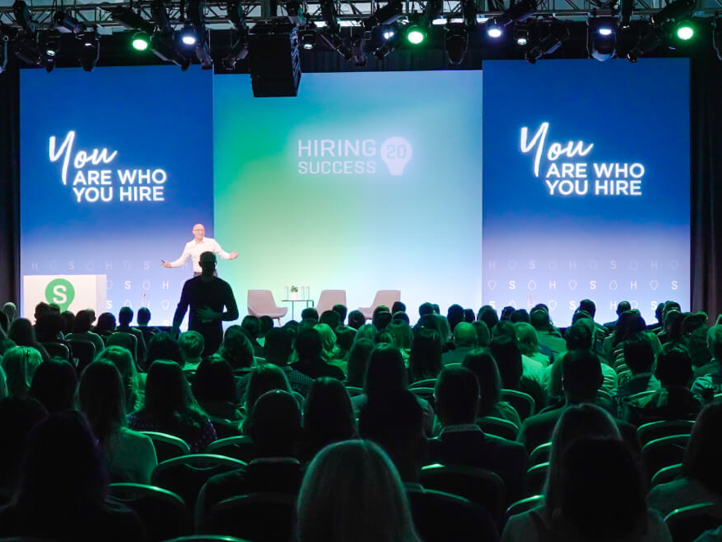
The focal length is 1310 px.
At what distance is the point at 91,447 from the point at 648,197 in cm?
1388

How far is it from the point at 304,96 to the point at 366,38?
2.82 m

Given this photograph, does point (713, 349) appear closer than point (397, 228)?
Yes

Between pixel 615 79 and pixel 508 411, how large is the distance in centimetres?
1101

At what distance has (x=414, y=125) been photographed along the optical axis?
16.4 meters

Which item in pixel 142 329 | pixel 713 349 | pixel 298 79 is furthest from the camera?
pixel 298 79

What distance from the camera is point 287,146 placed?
16.6m

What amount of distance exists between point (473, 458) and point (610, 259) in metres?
12.2

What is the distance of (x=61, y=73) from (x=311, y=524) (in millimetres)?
15433

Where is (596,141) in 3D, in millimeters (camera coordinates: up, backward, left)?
(1600, -16209, -2911)

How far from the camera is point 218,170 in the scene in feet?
54.8

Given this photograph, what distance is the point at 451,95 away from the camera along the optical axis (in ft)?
53.8

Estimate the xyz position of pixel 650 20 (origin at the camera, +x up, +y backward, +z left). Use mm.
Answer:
(2579, -13563, -2990)

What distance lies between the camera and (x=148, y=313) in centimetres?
1106

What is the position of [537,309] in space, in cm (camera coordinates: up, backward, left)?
(-32, -1059, -143)

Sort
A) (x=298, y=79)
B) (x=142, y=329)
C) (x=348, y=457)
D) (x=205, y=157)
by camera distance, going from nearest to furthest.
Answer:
1. (x=348, y=457)
2. (x=142, y=329)
3. (x=298, y=79)
4. (x=205, y=157)

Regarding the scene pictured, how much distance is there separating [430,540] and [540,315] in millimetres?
7139

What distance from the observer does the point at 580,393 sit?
509 centimetres

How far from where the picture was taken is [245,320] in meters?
9.56

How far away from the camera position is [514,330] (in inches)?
320

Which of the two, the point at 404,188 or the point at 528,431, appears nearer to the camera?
the point at 528,431

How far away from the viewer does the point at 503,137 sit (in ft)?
53.4

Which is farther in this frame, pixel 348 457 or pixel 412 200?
pixel 412 200
